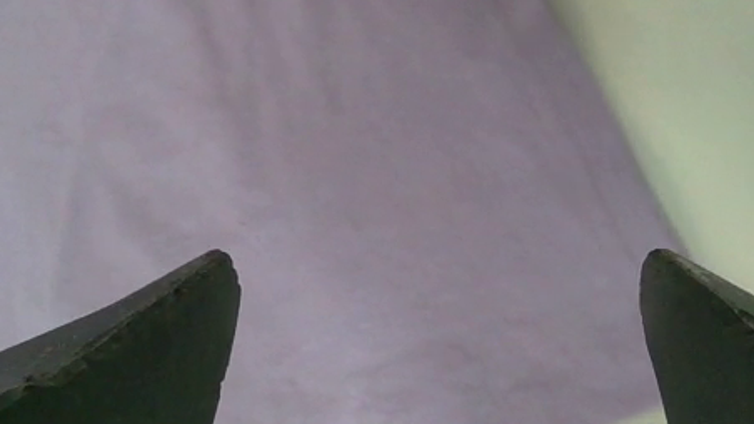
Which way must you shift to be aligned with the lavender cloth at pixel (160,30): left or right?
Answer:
left
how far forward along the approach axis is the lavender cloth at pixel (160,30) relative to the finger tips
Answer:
about 16.5 centimeters
